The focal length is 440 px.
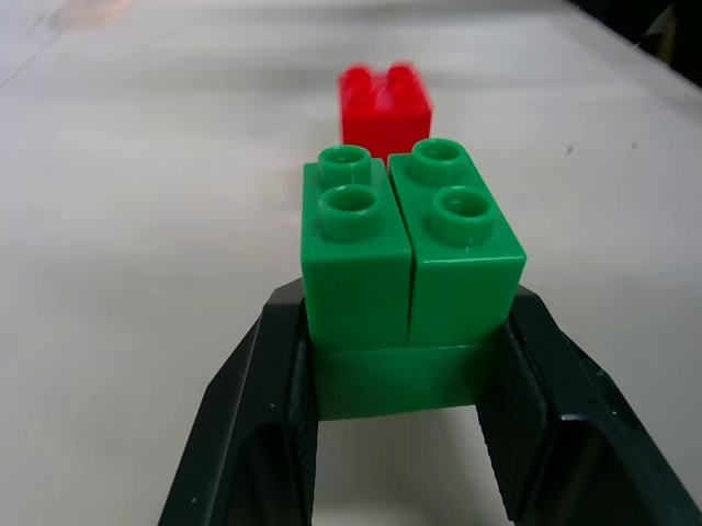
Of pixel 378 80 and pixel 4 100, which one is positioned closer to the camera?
pixel 378 80

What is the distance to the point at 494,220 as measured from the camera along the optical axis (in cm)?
6.7

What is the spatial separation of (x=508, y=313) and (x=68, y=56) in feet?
1.232

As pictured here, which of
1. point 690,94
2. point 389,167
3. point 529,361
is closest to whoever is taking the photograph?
point 529,361

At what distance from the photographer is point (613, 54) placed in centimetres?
27.1

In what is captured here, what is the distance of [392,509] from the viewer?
7.6 cm

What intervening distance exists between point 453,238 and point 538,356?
21 millimetres

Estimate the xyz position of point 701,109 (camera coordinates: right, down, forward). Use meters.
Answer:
(0.180, -0.080, 0.219)

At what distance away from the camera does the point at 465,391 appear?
7.8cm

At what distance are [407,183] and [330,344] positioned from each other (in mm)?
33

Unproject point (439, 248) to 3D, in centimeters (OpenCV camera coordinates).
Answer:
(1.4, -0.3, 6.7)

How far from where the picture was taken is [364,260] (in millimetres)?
64

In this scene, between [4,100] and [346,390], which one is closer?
[346,390]

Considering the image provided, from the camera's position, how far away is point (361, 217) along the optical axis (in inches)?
2.56

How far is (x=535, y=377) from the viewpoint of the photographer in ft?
0.202

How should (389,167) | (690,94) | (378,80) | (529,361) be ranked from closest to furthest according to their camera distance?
(529,361) → (389,167) → (378,80) → (690,94)

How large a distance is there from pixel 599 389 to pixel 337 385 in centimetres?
4.1

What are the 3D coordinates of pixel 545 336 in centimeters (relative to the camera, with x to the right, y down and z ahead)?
(3.0, 1.1, 6.7)

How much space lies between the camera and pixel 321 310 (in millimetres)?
68

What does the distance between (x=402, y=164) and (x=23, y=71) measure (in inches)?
13.44

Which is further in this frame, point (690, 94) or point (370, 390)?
point (690, 94)

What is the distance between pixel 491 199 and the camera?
0.231 feet

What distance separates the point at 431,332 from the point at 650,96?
24.1 cm
